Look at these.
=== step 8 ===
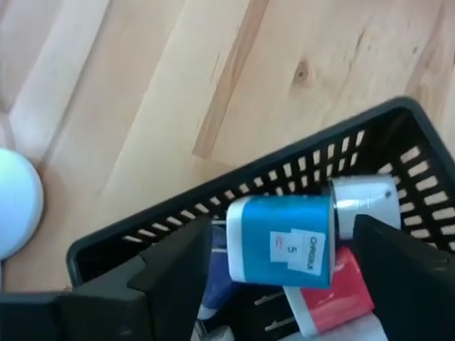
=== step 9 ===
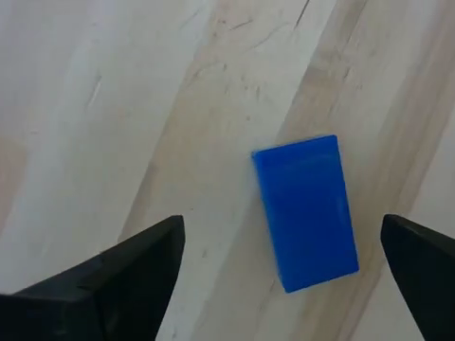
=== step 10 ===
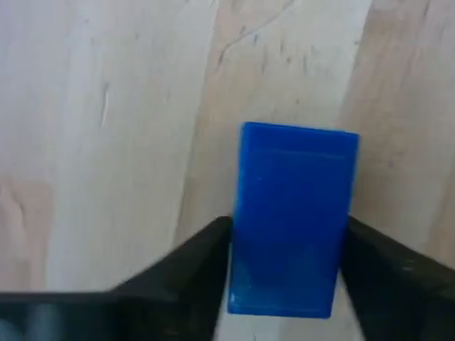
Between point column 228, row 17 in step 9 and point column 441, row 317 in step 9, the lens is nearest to point column 441, row 317 in step 9.
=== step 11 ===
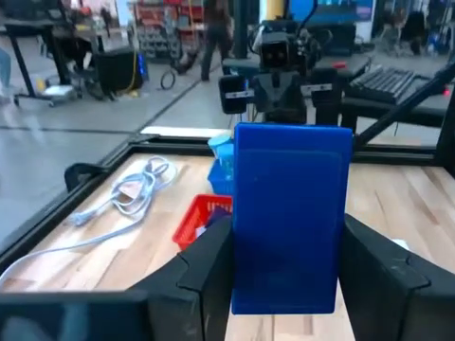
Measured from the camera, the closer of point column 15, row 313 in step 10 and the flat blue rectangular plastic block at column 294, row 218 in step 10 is point column 15, row 313 in step 10.
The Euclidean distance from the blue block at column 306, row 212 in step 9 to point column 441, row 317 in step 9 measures 59 mm.
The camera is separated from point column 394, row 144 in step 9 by 136 mm.
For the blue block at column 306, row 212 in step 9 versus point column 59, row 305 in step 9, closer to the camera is point column 59, row 305 in step 9.
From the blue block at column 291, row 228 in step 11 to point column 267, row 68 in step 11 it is 421 mm.
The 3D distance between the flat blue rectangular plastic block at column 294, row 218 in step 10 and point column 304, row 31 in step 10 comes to 56 mm.
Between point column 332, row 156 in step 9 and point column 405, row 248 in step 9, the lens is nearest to point column 405, row 248 in step 9.
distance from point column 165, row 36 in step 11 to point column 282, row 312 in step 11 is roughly 5294 mm
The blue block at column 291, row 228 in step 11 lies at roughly 91 mm from the camera.
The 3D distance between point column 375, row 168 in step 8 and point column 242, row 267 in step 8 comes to 87 mm.
